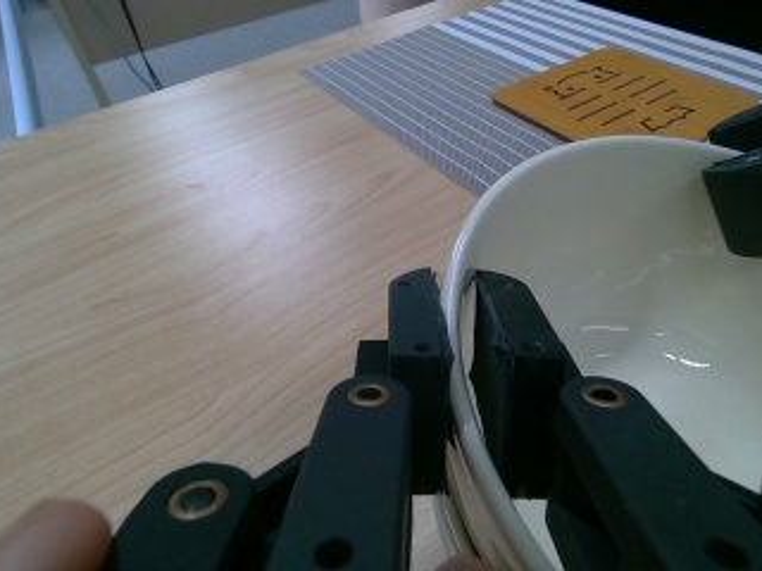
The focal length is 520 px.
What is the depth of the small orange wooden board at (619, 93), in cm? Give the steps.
True span ≈ 18.1 cm
Edges: (496, 93), (748, 93)
Span in pixels = 748 − 496 = 252 px
Distance = focal length × true span / span in pixels = 520 × 18.1 / 252 = 37.3 cm
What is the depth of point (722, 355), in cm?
16.0
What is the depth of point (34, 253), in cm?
30.8
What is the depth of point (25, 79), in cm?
139.9
